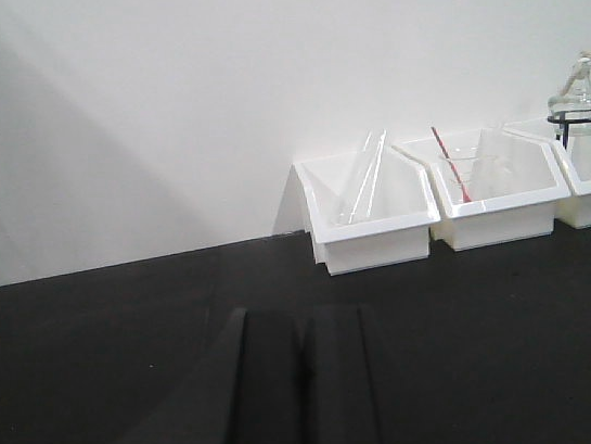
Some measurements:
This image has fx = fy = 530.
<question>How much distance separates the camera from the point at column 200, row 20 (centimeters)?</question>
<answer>approximately 75.3cm</answer>
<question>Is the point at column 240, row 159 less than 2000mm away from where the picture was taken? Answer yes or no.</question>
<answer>yes</answer>
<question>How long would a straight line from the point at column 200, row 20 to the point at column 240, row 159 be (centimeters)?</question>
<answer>approximately 20.5cm</answer>
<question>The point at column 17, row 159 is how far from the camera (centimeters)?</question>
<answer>approximately 78.5cm</answer>
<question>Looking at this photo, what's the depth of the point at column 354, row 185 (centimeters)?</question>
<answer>approximately 82.3cm</answer>
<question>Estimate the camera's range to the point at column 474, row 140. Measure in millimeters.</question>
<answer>approximately 829mm</answer>
